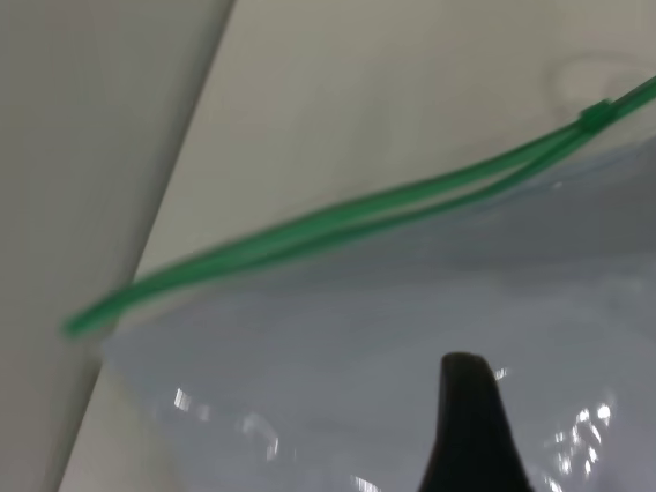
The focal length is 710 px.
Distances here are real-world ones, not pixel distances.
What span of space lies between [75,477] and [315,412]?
0.144 meters

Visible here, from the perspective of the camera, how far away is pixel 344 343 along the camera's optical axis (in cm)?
38.7

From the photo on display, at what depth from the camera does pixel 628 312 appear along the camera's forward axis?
35.1cm

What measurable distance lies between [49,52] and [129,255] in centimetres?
13.1

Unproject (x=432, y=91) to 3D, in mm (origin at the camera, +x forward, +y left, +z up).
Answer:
(431, -64, 94)

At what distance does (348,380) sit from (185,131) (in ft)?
0.687

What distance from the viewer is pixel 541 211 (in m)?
0.382

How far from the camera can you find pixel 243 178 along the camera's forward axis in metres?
0.448

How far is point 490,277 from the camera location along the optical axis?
37.7 cm

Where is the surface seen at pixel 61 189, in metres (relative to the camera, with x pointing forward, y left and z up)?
(0.454, 0.167, 0.035)

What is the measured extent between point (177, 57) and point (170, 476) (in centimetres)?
28.2

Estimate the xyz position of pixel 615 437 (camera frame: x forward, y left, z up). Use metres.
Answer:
(0.334, -0.135, -0.090)

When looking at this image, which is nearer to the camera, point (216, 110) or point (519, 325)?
point (519, 325)

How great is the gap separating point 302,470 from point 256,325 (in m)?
0.085

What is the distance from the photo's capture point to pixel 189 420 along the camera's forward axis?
397 millimetres

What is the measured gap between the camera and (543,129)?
40.0 cm

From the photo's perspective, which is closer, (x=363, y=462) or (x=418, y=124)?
(x=363, y=462)

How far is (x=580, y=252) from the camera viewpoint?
1.208 feet

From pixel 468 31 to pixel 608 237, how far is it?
0.159 metres

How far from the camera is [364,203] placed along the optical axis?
0.415 m
